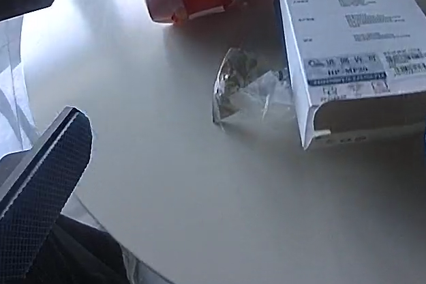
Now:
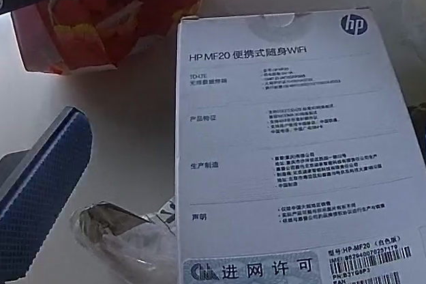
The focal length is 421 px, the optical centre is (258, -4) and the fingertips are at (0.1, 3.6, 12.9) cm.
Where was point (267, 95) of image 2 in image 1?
out of view
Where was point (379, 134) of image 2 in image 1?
[402, 9]
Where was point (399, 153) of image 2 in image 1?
[414, 16]
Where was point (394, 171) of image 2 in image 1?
[413, 22]
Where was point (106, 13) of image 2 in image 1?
out of view
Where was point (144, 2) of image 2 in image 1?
out of view
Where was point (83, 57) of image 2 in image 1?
[204, 1]
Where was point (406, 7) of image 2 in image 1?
out of view
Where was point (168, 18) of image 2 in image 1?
out of view
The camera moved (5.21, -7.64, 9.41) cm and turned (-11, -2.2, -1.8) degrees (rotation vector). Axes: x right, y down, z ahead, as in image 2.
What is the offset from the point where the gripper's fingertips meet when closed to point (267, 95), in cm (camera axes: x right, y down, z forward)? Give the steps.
Same point in image 1: out of view, so can't triangulate
Depth ~ 14.4 cm
Right of the camera = (x - centre x) * depth / focal length = (267 - 258) * 14.4 / 421 = 0.3 cm
Down from the camera = (y - centre y) * depth / focal length = (95 - (-4)) * 14.4 / 421 = 3.4 cm
From the fingertips = (right, down, depth) - fingertips = (0.3, 3.4, 14.4) - (0.1, 3.6, 12.9) = (0.2, -0.2, 1.5) cm
Between the fingers? maybe
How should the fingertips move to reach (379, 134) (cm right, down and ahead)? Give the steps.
Same point in image 1: (402, 9)
Lens distortion: large, but it has little effect on this depth
With the camera's turn undone = (402, 9) rotated by (11, 2.2, 1.8) degrees = (423, -68)
Parallax in y = -68 - 134 = -202 px
Pixels from centre = -68 - (-4) = -64 px
Depth = (focal length * move down - pixels from centre * move ahead) / parallax = (421 * (-7.64) - (-64) * 9.41) / (-202) = (-3216.44 - (-602.24)) / (-202) = -2614.2 / (-202) = 12.9 cm
Right of the camera ~ 4.0 cm
Down from the camera ~ 4.6 cm
From the fingertips = (right, down, depth) - fingertips = (4.0, 4.6, 12.9) - (0.1, 3.6, 12.9) = (3.9, 1.0, 0.0) cm
Between the fingers? maybe
